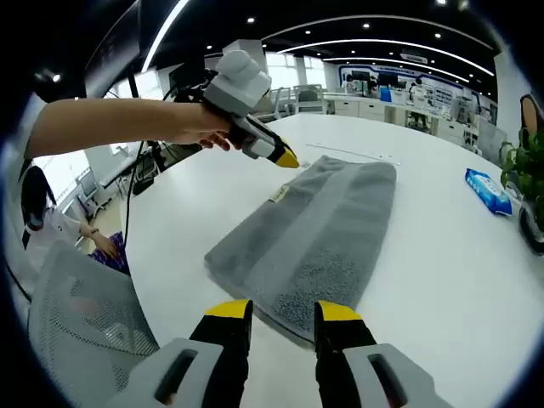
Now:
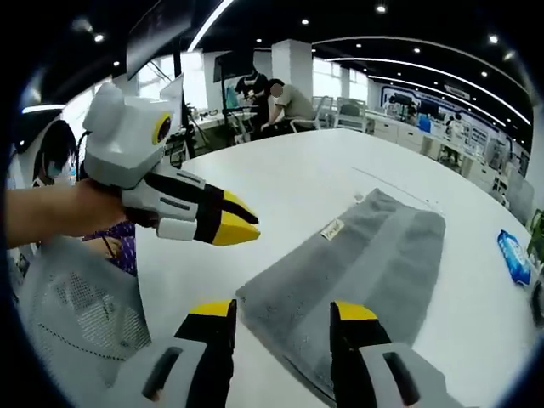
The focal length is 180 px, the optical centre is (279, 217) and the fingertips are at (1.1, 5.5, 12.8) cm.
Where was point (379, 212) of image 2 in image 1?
[324, 172]
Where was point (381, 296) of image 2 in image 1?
[328, 238]
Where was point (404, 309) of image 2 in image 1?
[355, 246]
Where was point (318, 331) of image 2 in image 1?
[271, 273]
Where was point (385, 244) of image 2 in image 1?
[330, 196]
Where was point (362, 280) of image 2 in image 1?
[309, 228]
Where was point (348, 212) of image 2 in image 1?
[295, 179]
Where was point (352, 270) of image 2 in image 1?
[298, 221]
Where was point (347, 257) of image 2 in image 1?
[293, 212]
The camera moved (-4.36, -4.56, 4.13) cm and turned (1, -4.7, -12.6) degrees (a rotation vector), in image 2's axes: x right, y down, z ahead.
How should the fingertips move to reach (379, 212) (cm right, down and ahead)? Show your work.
In image 1: (324, 172)
Lens distortion: too large to triangulate
Depth by eye ≈ 27.8 cm
Right of the camera ≈ 17.4 cm
Down from the camera ≈ -0.7 cm
Offset = (right, down, depth) − fingertips = (17.4, -0.7, 27.8) − (1.1, 5.5, 12.8) = (16.3, -6.2, 15.0) cm
If I closed now, would that point be between the fingertips? no
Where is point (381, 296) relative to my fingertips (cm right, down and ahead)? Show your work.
In image 1: (328, 238)
Lens distortion: too large to triangulate
Depth by eye ≈ 16.2 cm
Right of the camera ≈ 11.3 cm
Down from the camera ≈ 8.8 cm
Offset = (right, down, depth) − fingertips = (11.3, 8.8, 16.2) − (1.1, 5.5, 12.8) = (10.2, 3.3, 3.4) cm
If I closed now, would that point be between the fingertips? no
